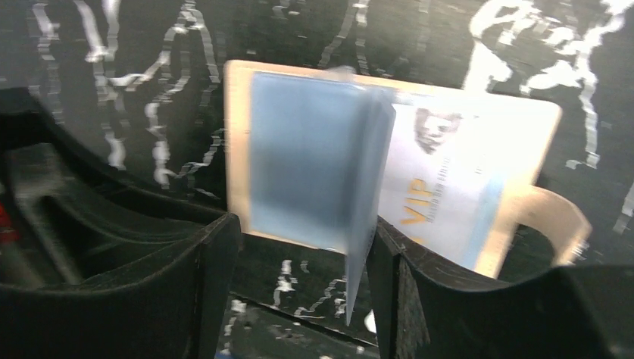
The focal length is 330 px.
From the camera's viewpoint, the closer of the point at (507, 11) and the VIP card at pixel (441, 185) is the point at (507, 11).
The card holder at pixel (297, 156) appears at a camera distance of 183 mm.
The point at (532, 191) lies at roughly 163 mm from the camera.
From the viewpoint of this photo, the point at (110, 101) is 200 mm away.
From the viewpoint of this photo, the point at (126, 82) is 193 mm away.
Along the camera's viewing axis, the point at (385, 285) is 106 mm out.
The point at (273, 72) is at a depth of 170 mm.
